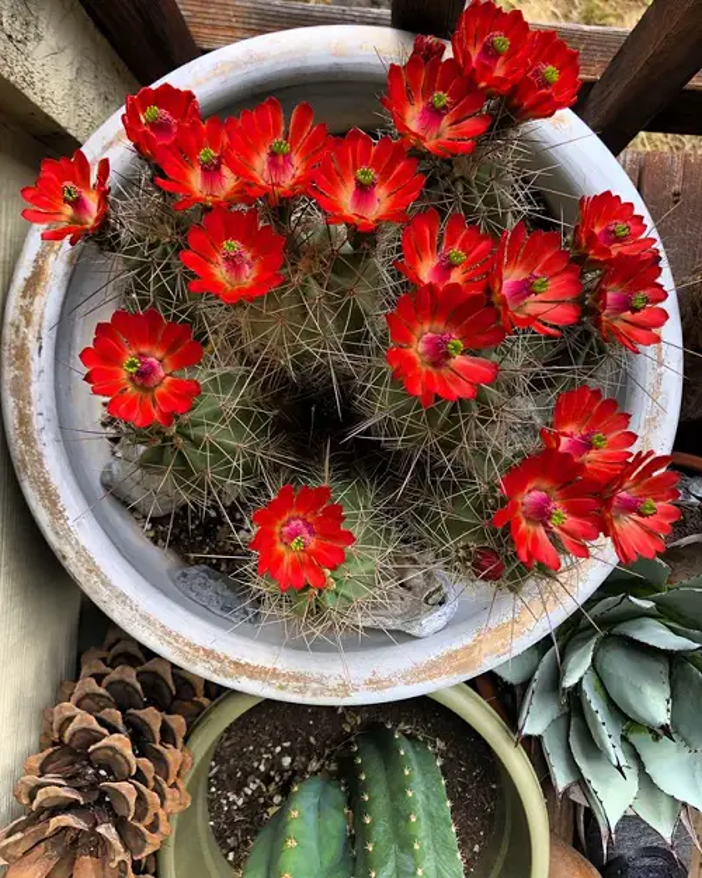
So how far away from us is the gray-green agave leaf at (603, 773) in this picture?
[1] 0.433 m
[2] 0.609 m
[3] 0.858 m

3

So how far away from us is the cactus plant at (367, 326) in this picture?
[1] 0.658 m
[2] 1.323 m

1

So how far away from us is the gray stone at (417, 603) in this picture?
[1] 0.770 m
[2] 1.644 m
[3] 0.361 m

1

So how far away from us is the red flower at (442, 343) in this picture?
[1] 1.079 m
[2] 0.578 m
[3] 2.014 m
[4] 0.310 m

2

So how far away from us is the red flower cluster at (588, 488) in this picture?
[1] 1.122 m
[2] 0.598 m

2

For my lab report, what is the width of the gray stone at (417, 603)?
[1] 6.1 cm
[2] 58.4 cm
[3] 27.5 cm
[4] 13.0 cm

1

